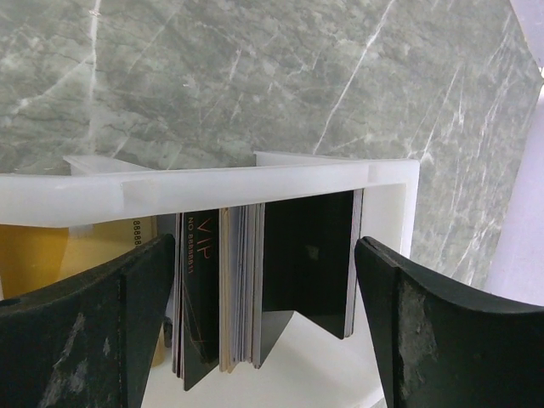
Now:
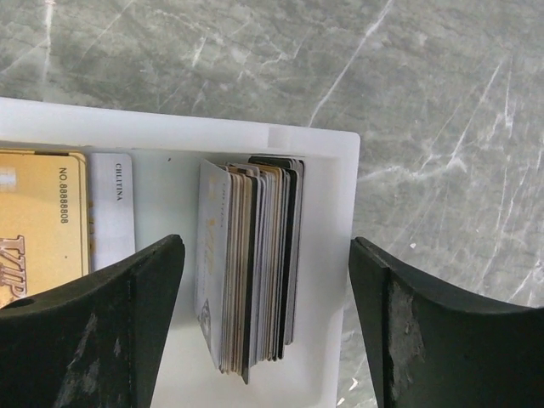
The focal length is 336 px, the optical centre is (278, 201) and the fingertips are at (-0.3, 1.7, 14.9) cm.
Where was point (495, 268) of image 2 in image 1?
[449, 242]
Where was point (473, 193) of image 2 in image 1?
[437, 181]
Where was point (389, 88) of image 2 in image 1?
[383, 94]
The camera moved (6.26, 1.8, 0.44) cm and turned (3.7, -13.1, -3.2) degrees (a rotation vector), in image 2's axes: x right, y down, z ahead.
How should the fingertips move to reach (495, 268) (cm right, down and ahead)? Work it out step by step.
Same point in image 1: (449, 242)
Lens distortion: small
With the camera's turn undone = (449, 242) rotated by (-3.7, 13.1, 3.2) degrees = (560, 287)
Disparity in x = 560 - 495 = 65 px
Pixels from centre = 560 - 278 = 282 px
Depth = (focal length * move right - pixels from centre * move ahead) / disparity = (336 * 6.26 - 282 * 0.44) / 65 = (2103.36 - 124.08) / 65 = 1979.28 / 65 = 30.5 cm
Right of the camera: about 20.0 cm
Down from the camera: about 6.1 cm
From the fingertips = (right, down, depth) - fingertips = (20.0, 6.1, 30.5) - (-0.3, 1.7, 14.9) = (20.3, 4.4, 15.6) cm
Would closing now pinch that exact spot? no
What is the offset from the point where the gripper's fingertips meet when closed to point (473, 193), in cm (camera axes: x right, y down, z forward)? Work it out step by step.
Same point in image 1: (437, 181)
Lens distortion: small
With the camera's turn undone = (437, 181) rotated by (-3.7, 13.1, 3.2) degrees = (545, 214)
Disparity in x = 545 - 473 = 72 px
Pixels from centre = 545 - 278 = 267 px
Depth = (focal length * move right - pixels from centre * move ahead) / disparity = (336 * 6.26 - 267 * 0.44) / 72 = (2103.36 - 117.48) / 72 = 1985.88 / 72 = 27.6 cm
Right of the camera: about 16.3 cm
Down from the camera: about -0.7 cm
From the fingertips = (right, down, depth) - fingertips = (16.3, -0.7, 27.6) - (-0.3, 1.7, 14.9) = (16.6, -2.4, 12.7) cm
Would closing now pinch that exact spot? no
